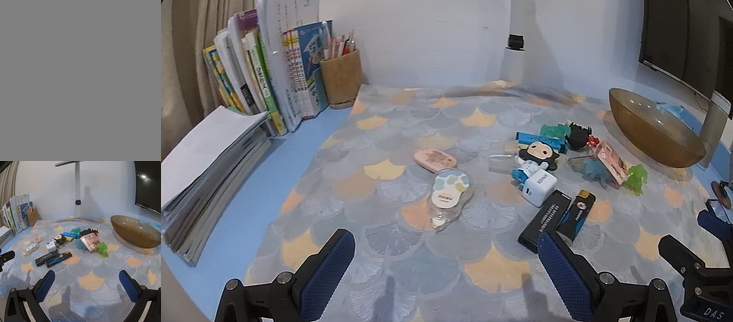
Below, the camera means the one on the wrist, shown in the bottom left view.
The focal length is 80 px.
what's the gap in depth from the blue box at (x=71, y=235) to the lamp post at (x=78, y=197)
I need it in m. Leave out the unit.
0.084
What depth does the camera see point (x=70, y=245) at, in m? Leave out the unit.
0.271
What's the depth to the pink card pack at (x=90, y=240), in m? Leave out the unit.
0.236
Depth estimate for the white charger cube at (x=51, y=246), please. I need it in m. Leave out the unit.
0.228
